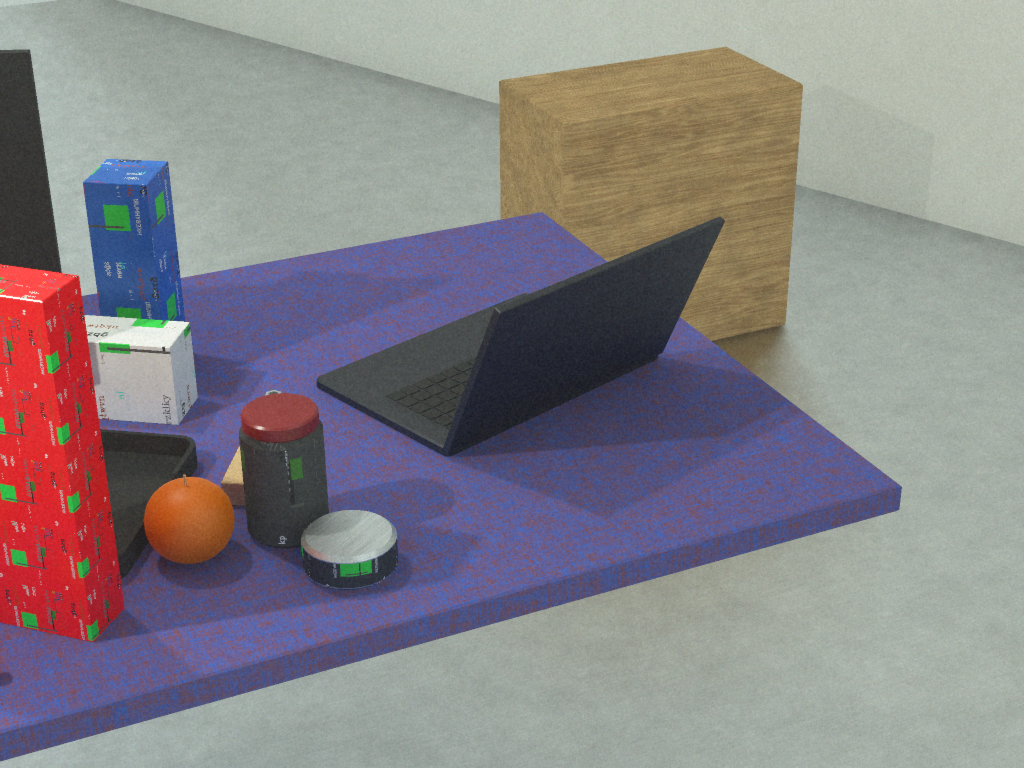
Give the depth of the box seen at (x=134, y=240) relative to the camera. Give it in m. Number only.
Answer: 1.77
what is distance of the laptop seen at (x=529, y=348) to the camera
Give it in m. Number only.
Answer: 1.64
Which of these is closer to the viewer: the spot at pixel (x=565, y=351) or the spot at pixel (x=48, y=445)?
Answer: spot at pixel (x=48, y=445)
